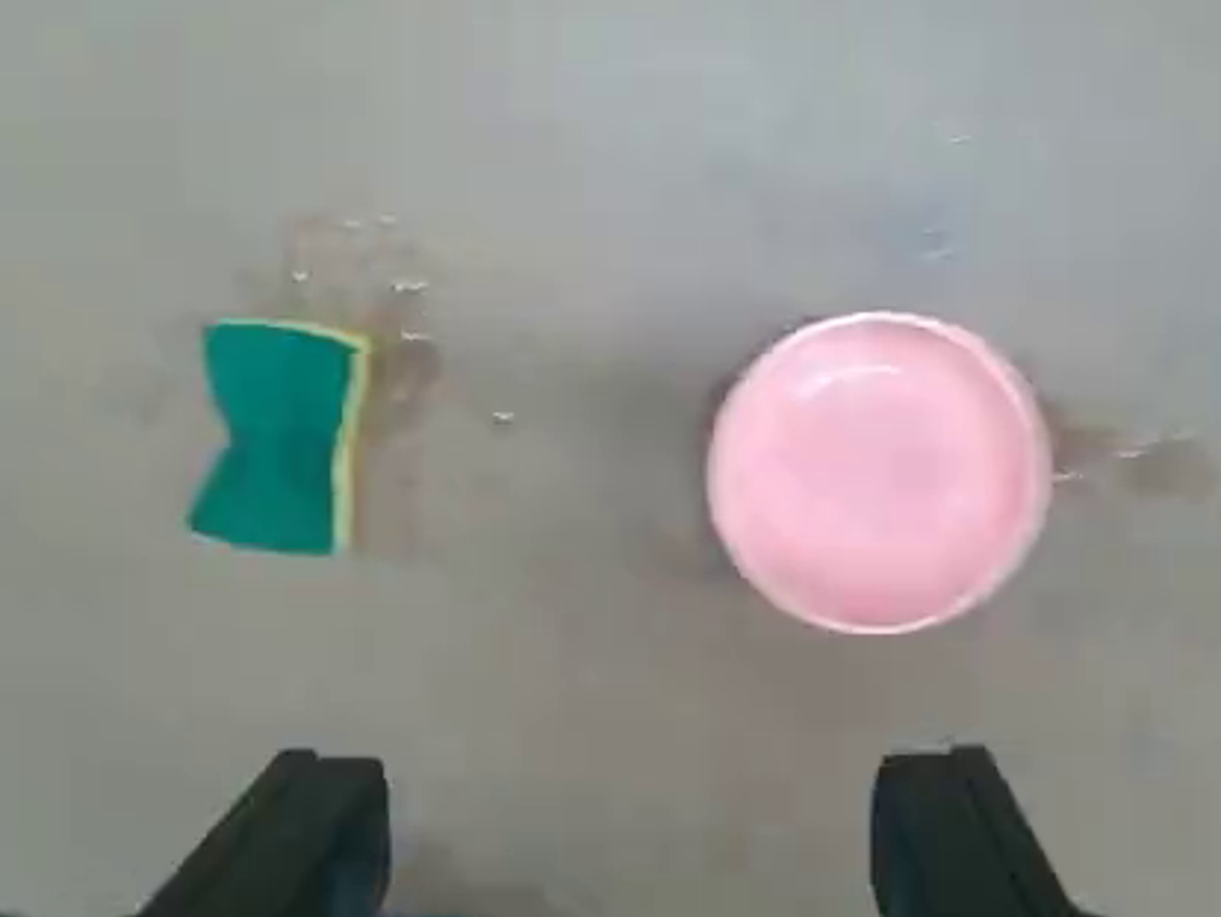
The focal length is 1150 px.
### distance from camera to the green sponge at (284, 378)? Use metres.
0.498 m

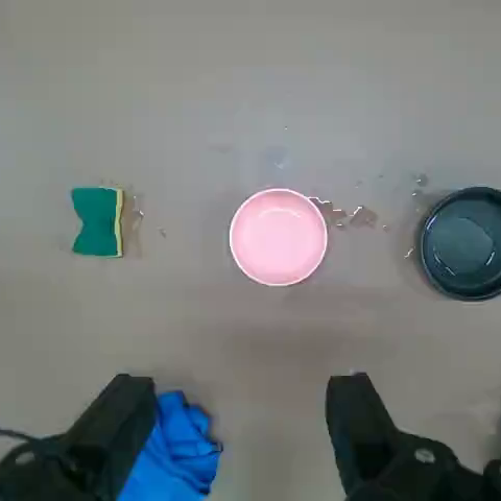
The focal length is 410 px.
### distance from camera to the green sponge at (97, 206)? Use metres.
0.591 m

